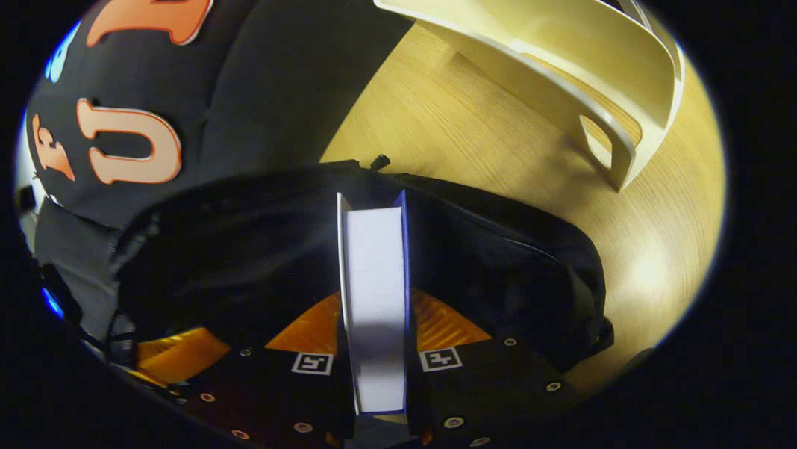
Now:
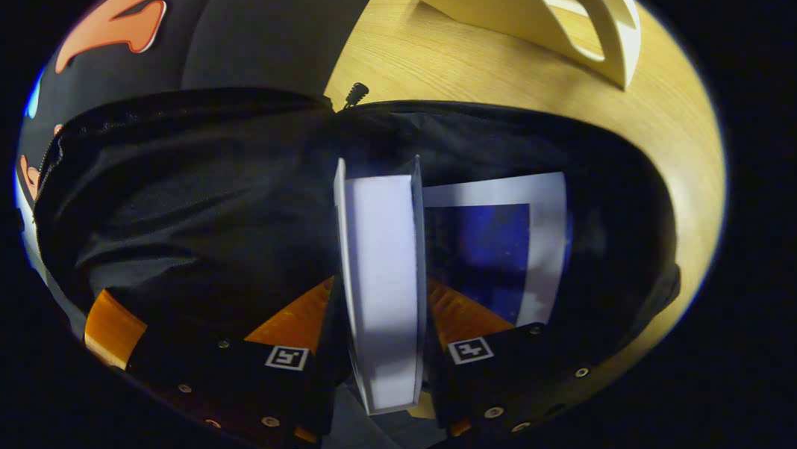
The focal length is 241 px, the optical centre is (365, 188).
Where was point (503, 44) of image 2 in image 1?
[529, 119]
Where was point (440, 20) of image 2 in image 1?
[477, 74]
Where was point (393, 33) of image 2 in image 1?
[430, 74]
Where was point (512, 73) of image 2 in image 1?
[528, 153]
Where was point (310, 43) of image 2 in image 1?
[347, 64]
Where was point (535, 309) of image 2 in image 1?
hidden
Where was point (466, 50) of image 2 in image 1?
[494, 116]
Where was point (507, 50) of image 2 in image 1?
[531, 127]
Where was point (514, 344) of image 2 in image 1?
on the gripper
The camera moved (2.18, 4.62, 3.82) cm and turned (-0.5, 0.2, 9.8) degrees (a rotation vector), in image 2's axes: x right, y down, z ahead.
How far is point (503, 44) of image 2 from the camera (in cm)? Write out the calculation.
Match in image 1: (529, 119)
Lens distortion: too large to triangulate
Depth ≈ 16.4 cm
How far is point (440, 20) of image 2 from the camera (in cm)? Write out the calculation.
Match in image 1: (477, 74)
Lens distortion: too large to triangulate
Depth ≈ 22.1 cm
